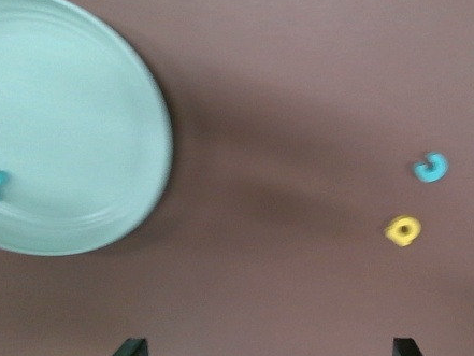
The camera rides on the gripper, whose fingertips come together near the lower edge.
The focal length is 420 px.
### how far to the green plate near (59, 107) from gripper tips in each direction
16.9 centimetres left, 11.1 centimetres up and 15.6 centimetres forward, gripper frame.

